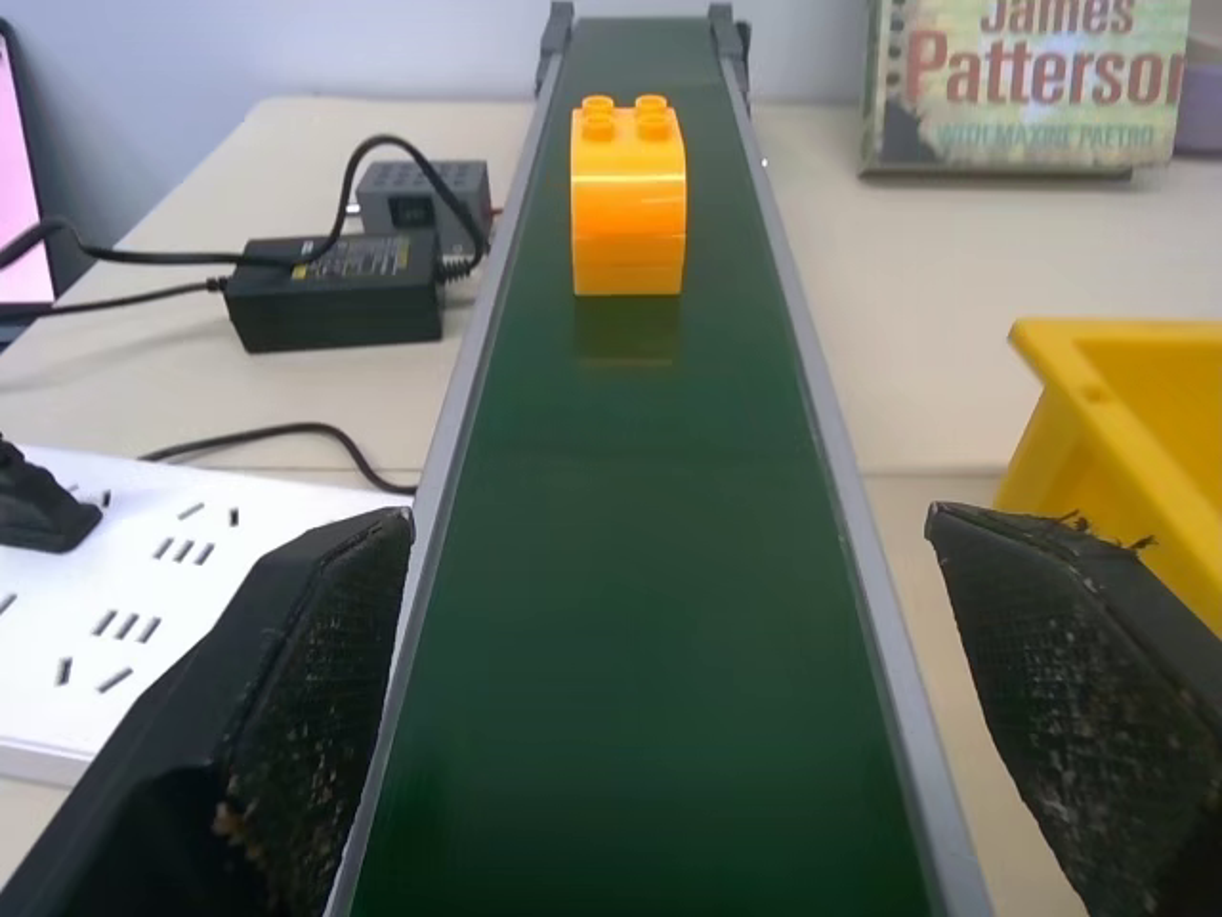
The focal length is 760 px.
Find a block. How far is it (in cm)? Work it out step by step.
Position in the image: (627, 197)
Opposite edges: (569, 194), (686, 194)
Span in pixels = 686 - 569 = 117 px
Physical span ≈ 3.1 cm
Depth = focal length * physical span / span in pixels = 760 * 3.1 / 117 = 20.1 cm
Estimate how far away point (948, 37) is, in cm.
42.2
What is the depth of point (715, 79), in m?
0.379
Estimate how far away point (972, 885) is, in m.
0.099
